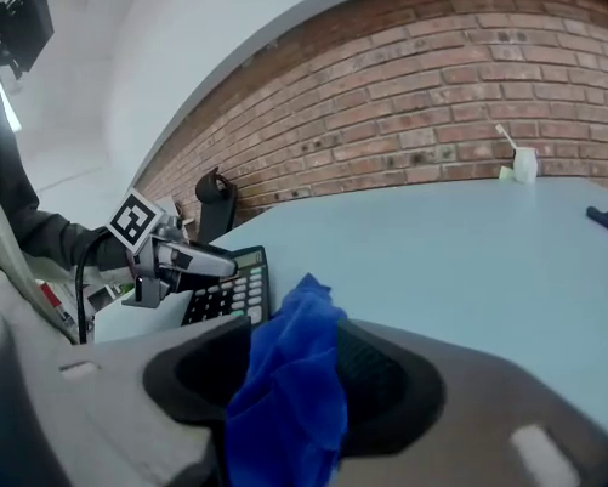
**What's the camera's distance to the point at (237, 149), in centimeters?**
85.3 centimeters.

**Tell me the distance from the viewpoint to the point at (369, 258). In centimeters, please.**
29.3 centimeters.

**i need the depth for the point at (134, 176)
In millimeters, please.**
1600 millimeters.

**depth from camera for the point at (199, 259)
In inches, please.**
8.8 inches.

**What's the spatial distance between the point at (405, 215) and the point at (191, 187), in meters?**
1.454 meters.

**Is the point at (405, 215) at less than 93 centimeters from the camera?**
Yes.

